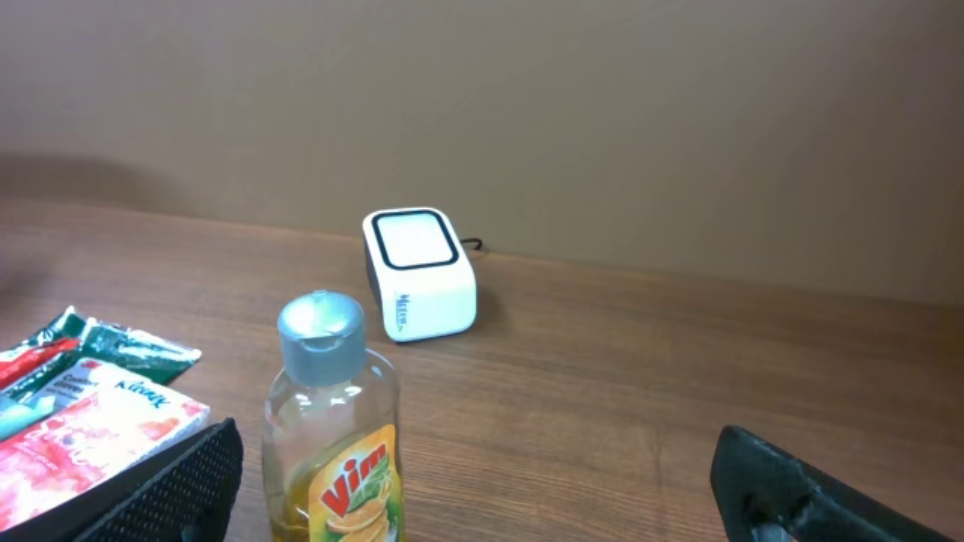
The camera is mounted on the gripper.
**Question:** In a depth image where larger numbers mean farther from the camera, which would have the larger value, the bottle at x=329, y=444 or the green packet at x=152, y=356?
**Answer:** the green packet

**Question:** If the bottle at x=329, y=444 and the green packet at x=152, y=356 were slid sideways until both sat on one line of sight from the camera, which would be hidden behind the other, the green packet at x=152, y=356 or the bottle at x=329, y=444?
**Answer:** the green packet

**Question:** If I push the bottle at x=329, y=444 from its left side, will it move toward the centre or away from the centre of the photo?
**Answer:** toward the centre

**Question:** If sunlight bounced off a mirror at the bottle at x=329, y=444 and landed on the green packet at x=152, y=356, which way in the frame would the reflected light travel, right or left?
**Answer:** left

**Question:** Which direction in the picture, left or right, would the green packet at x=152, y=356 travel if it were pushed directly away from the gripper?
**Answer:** left

